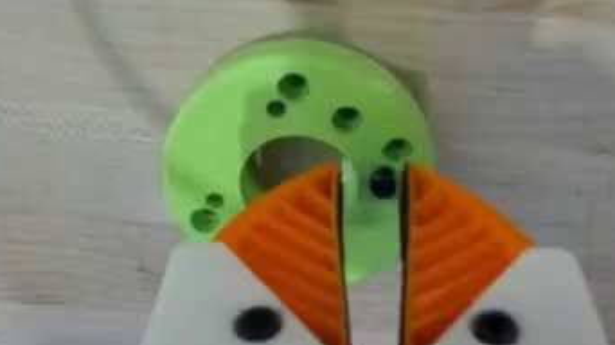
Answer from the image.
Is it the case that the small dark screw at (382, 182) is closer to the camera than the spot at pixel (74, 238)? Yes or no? Yes.
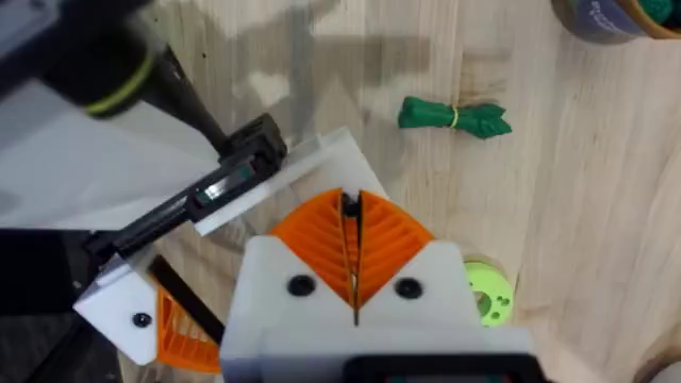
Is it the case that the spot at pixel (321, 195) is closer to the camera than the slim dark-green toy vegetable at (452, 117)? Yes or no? Yes.
